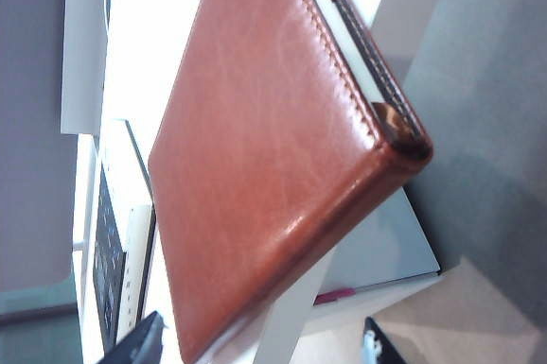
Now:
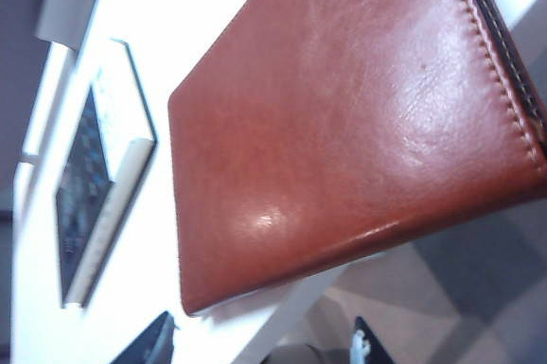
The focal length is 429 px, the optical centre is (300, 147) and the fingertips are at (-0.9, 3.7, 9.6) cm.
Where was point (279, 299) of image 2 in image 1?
[259, 336]
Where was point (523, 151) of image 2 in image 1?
[367, 135]
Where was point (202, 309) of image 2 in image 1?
[199, 359]
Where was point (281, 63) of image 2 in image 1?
[209, 107]
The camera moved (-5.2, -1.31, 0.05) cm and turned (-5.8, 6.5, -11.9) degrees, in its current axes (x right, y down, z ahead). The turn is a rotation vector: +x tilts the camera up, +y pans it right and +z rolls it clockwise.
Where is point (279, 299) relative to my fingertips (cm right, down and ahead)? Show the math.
In image 1: (259, 336)
Lens distortion: small
With the camera's turn undone = (259, 336) rotated by (5.8, -6.5, 11.9) degrees = (179, 273)
Parallax in x = 179 - 279 = -100 px
Pixels from centre = 179 - 300 = -121 px
Depth = (focal length * move right - pixels from centre * move ahead) / parallax = (429 * (-5.2) - (-121) * 0.05) / (-100) = (-2230.8 - (-6.05)) / (-100) = -2224.75 / (-100) = 22.2 cm
Right of the camera = (x - centre x) * depth / focal length = (279 - 300) * 22.2 / 429 = -1.1 cm
Down from the camera = (y - centre y) * depth / focal length = (299 - 147) * 22.2 / 429 = 7.9 cm
From the fingertips = (right, down, depth) - fingertips = (-1.1, 7.9, 22.2) - (-0.9, 3.7, 9.6) = (-0.2, 4.2, 12.6) cm
Would closing now pinch that exact spot? no
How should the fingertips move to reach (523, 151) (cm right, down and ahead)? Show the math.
In image 1: (367, 135)
Lens distortion: small
With the camera's turn undone = (367, 135) rotated by (5.8, -6.5, 11.9) degrees = (324, 101)
Parallax in x = 324 - 523 = -199 px
Pixels from centre = 324 - 300 = 24 px
Depth = (focal length * move right - pixels from centre * move ahead) / parallax = (429 * (-5.2) - 24 * 0.05) / (-199) = (-2230.8 - 1.2) / (-199) = -2232 / (-199) = 11.2 cm
Right of the camera = (x - centre x) * depth / focal length = (523 - 300) * 11.2 / 429 = 5.8 cm
Down from the camera = (y - centre y) * depth / focal length = (151 - 147) * 11.2 / 429 = 0.1 cm
From the fingertips = (right, down, depth) - fingertips = (5.8, 0.1, 11.2) - (-0.9, 3.7, 9.6) = (6.7, -3.6, 1.6) cm
Would closing now pinch that exact spot? no
